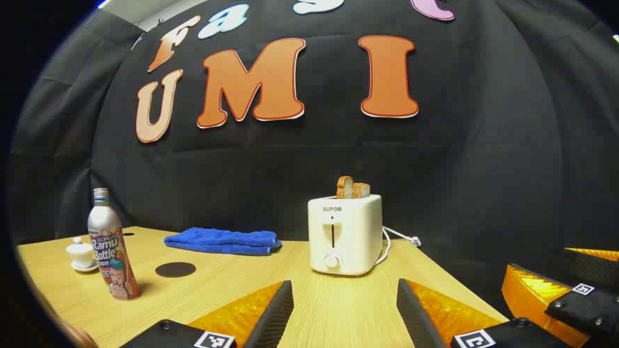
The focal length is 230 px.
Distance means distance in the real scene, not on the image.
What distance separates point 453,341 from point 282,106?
26.51 inches

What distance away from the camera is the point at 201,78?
27.38 inches

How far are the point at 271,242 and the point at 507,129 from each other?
75.5 cm

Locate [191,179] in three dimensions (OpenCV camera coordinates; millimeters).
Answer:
(-423, 14, 720)

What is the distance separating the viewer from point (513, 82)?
0.407m

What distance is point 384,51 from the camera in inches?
22.14

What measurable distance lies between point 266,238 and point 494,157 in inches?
26.96

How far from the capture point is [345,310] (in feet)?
0.873

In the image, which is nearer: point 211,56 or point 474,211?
point 474,211

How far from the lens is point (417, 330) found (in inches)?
3.10

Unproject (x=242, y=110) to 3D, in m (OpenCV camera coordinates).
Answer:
(-0.213, -0.227, 0.660)

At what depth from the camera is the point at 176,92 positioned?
0.722 meters

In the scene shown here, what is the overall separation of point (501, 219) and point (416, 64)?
0.587m

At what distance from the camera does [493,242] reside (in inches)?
18.30

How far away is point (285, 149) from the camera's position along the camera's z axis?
2.141 ft

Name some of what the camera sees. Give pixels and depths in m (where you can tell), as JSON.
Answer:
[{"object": "blue towel", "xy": [223, 241], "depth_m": 0.559}, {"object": "white toaster", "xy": [345, 234], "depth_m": 0.387}, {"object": "small white teacup", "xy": [81, 255]}, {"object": "dark round coaster", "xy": [176, 269], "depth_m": 0.400}, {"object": "water bottle", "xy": [111, 248]}]

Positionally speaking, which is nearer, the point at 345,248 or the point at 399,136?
the point at 345,248
